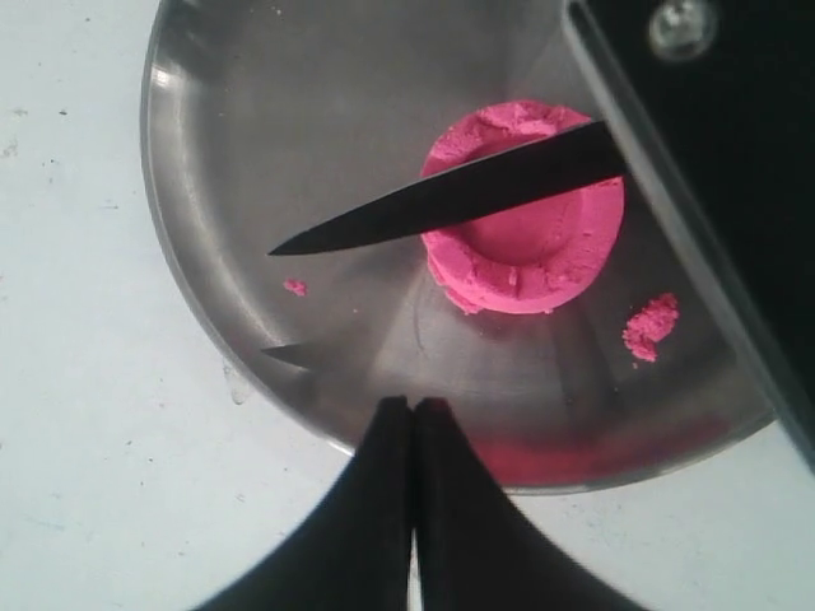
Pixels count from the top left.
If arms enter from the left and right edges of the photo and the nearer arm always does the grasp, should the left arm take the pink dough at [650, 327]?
no
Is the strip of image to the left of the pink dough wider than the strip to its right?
yes
